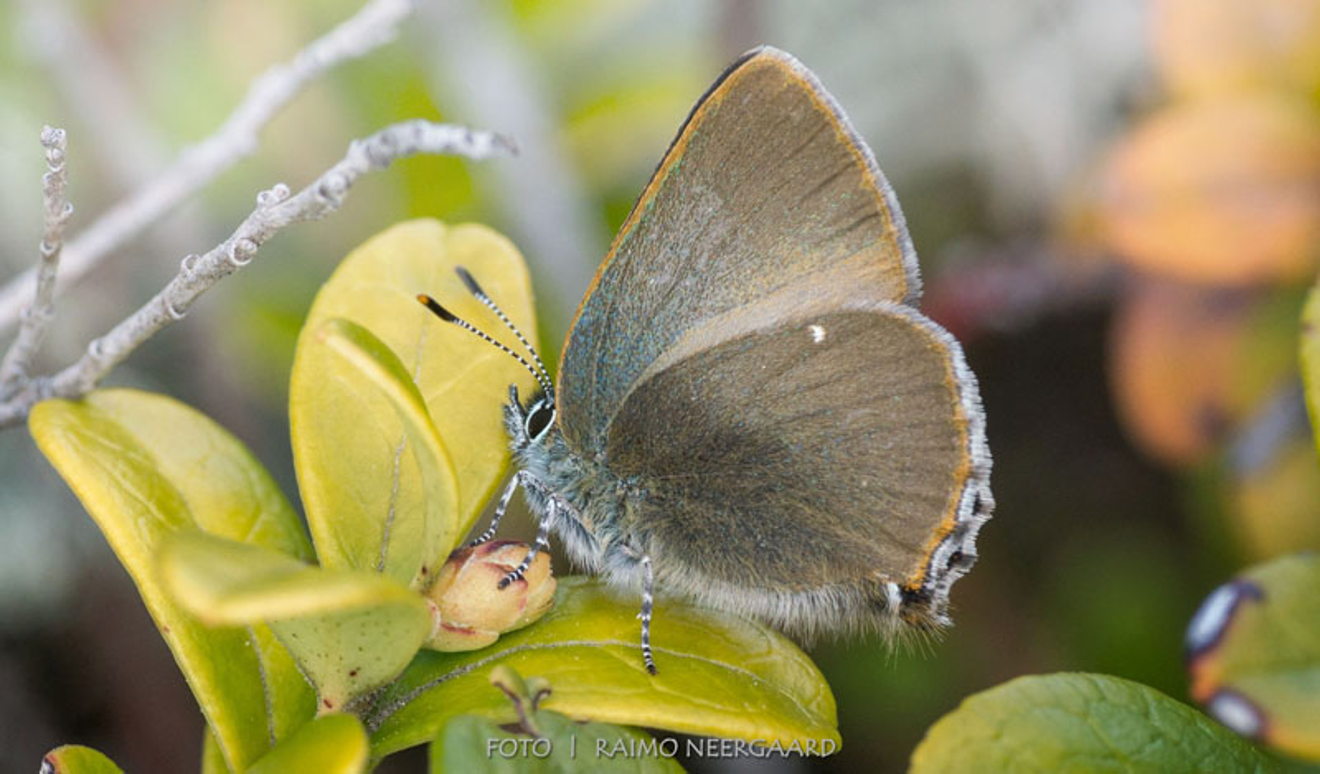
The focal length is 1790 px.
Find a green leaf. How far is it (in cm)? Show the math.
Pixel: (617, 680)
Endpoints: (377, 700), (819, 674)
Span in the image = sqrt((819 - 377)^2 + (700 - 674)^2) = 443 px
Real span: about 1.4 cm
Distance = focal length * real span / span in the image = 1790 * 1.4 / 443 = 5.7 cm
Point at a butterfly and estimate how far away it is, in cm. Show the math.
Pixel: (756, 383)
Endpoints: (731, 66), (781, 626)
Span in the image = sqrt((781 - 731)^2 + (626 - 66)^2) = 562 px
Real span: about 2.0 cm
Distance = focal length * real span / span in the image = 1790 * 2.0 / 562 = 6.4 cm
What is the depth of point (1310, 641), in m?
0.051
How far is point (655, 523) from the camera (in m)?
0.066
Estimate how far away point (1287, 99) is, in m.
0.072
